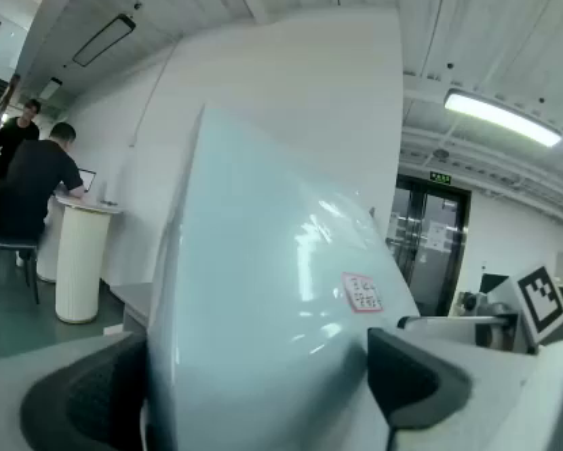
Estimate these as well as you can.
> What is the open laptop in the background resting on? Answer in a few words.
A white table
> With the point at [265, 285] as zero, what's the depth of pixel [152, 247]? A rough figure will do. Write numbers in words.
one hundred sixteen centimetres
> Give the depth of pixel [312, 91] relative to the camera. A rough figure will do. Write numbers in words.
one hundred seven centimetres
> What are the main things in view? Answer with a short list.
Shiny pale package, gripper fingers, two people, laptop, white table, chair, door, ceiling lights, black-and-white marker
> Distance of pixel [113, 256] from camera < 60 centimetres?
no
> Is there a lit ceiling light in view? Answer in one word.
Yes
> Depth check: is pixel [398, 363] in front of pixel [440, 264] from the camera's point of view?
yes
